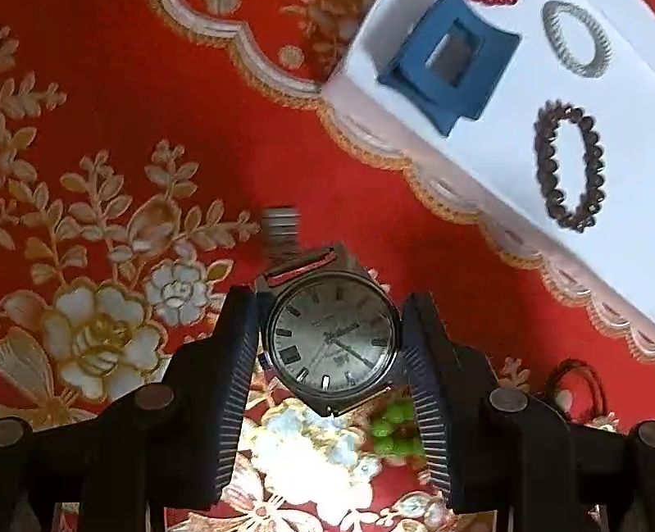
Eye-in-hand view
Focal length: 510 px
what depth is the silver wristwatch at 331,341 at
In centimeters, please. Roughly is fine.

Estimated at 13 cm.

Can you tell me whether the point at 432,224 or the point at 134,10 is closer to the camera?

The point at 134,10 is nearer the lens.

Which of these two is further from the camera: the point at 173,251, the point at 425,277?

The point at 425,277 is further.

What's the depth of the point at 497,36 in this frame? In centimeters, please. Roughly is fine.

I'd estimate 23 cm.

